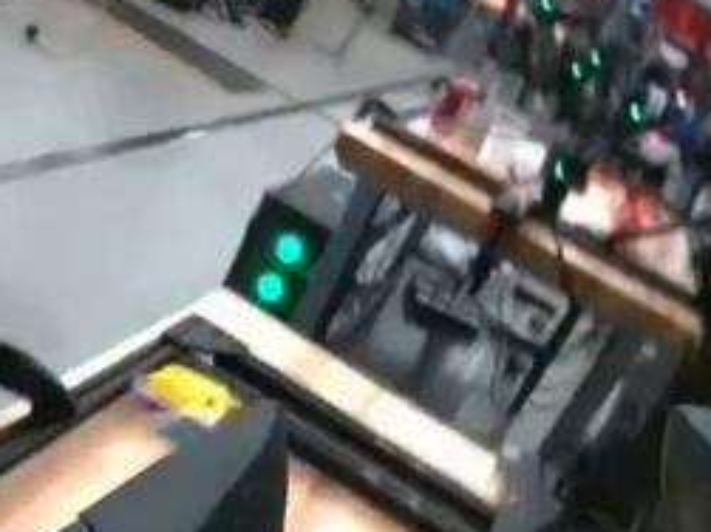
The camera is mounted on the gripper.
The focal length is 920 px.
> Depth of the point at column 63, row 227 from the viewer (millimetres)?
2881 mm
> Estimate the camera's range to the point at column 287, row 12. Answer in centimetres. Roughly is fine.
561 cm
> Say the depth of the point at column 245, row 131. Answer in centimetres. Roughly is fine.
442 cm
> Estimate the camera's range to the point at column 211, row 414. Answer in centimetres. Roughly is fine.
72 cm
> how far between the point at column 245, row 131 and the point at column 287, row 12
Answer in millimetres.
1483 mm
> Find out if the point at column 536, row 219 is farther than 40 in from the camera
yes
